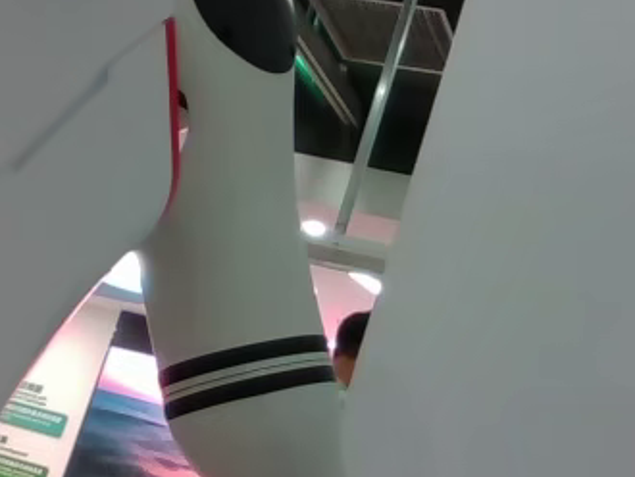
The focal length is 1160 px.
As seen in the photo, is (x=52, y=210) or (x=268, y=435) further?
(x=268, y=435)

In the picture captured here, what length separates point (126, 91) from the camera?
347mm

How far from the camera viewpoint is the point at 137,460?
5.28 metres

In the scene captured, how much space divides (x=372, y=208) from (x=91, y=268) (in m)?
4.56

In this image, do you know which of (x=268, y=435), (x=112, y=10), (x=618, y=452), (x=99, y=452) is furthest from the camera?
(x=99, y=452)

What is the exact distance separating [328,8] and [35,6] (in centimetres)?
450.3

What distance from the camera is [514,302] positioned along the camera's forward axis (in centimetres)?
82.8

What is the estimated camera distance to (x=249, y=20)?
0.45m

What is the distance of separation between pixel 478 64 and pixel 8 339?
616 millimetres

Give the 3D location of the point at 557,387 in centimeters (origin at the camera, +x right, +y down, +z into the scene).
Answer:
(16.7, 10.4, 80.0)

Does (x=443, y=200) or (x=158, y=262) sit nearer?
(x=158, y=262)

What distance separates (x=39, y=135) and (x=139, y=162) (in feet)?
0.19

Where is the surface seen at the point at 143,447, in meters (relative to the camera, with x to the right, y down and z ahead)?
(-0.763, 0.923, 5.223)

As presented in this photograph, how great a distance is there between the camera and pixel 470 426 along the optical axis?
0.81 m

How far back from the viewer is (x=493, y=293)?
0.83 meters

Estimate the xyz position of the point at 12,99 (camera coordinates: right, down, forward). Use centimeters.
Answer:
(-7.3, -3.3, 29.3)

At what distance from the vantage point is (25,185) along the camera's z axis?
313 mm

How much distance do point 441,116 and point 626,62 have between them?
14.3cm

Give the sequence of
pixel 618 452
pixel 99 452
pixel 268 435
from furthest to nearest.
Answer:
pixel 99 452, pixel 618 452, pixel 268 435

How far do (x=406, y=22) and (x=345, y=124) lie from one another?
85.1cm

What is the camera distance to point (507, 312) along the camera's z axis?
2.716 feet

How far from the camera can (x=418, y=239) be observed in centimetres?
86.6

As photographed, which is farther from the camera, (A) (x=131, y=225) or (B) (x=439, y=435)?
(B) (x=439, y=435)
